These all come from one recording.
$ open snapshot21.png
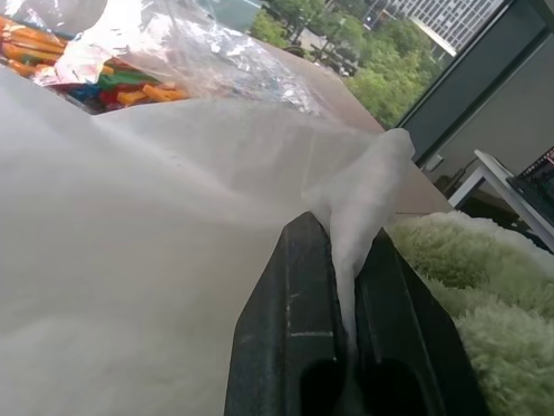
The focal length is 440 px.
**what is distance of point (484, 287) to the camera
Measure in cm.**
9.2 cm.

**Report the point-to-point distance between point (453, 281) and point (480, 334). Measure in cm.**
2.3 cm.

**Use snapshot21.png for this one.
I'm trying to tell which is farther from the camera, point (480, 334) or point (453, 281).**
Point (453, 281).

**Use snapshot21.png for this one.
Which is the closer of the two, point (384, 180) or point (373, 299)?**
Point (373, 299).

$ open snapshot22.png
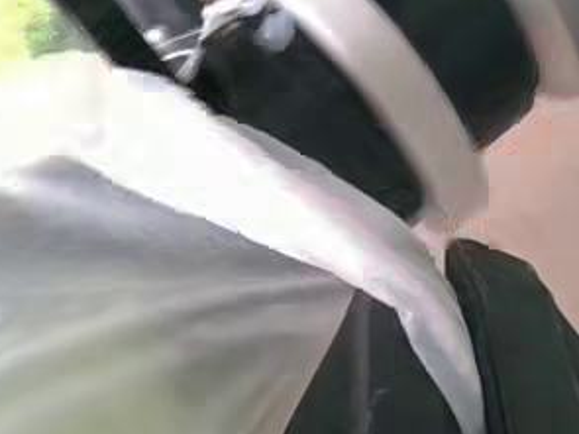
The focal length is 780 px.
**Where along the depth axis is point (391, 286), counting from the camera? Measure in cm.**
7.2 cm.

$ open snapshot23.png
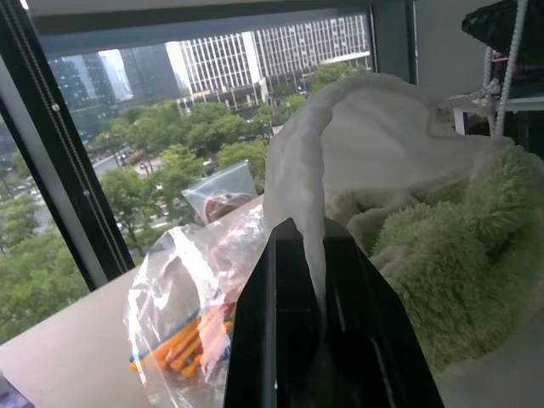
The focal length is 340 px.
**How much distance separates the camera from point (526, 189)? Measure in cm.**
8.9 cm.

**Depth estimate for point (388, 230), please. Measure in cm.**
11.1 cm.

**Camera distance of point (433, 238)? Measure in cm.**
8.9 cm.

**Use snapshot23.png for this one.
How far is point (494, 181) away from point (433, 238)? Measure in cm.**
2.8 cm.

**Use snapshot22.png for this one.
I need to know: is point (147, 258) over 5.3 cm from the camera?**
Yes.

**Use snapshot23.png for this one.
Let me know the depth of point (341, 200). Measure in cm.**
13.8 cm.

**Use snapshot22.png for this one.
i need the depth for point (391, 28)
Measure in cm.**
13.2 cm.

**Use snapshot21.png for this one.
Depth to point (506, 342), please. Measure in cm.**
7.0 cm.

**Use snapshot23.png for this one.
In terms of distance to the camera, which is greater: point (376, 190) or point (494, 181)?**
Point (376, 190).

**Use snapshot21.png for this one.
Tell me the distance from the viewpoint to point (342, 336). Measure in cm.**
6.2 cm.

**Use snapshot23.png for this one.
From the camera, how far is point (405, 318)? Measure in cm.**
6.2 cm.

